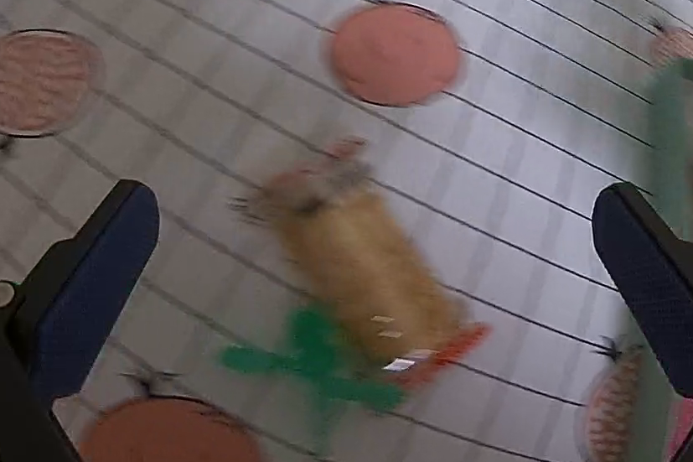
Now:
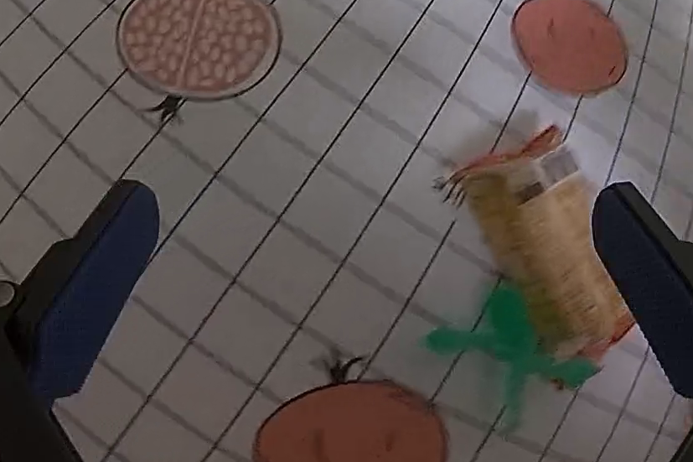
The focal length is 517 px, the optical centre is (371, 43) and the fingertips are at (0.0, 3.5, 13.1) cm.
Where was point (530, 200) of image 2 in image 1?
[313, 217]
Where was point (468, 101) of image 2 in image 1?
[272, 122]
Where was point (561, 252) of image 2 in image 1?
[355, 268]
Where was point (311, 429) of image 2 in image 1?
[130, 442]
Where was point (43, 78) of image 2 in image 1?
out of view
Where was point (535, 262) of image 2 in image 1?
[327, 279]
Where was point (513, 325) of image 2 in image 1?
[313, 343]
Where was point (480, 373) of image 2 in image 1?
[284, 392]
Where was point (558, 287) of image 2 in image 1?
[355, 304]
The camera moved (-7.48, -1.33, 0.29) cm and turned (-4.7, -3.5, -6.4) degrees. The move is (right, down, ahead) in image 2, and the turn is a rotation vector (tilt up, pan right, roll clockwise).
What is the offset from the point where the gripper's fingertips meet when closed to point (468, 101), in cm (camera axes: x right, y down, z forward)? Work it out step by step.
In image 1: (272, 122)
Lens distortion: small
Corrected for the turn = (272, 122) rotated by (4.7, 3.5, 6.4) degrees = (299, 69)
Parallax in x = 299 - 468 = -169 px
Pixels from centre = 299 - 371 = -72 px
Depth = (focal length * move right - pixels from centre * move ahead) / parallax = (517 * (-7.48) - (-72) * 0.29) / (-169) = (-3867.16 - (-20.88)) / (-169) = -3846.28 / (-169) = 22.8 cm
Right of the camera = (x - centre x) * depth / focal length = (468 - 371) * 22.8 / 517 = 4.3 cm
Down from the camera = (y - centre y) * depth / focal length = (101 - 43) * 22.8 / 517 = 2.6 cm
From the fingertips = (right, down, depth) - fingertips = (4.3, 2.6, 22.8) - (0.0, 3.5, 13.1) = (4.3, -0.9, 9.7) cm
Between the fingers? no
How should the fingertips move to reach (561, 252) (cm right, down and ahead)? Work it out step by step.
In image 1: (355, 268)
Lens distortion: too large to triangulate
Estimated depth ~ 17.4 cm
Right of the camera ~ 7.2 cm
Down from the camera ~ 7.9 cm
From the fingertips = (right, down, depth) - fingertips = (7.2, 7.9, 17.4) - (0.0, 3.5, 13.1) = (7.2, 4.4, 4.3) cm
Between the fingers? no
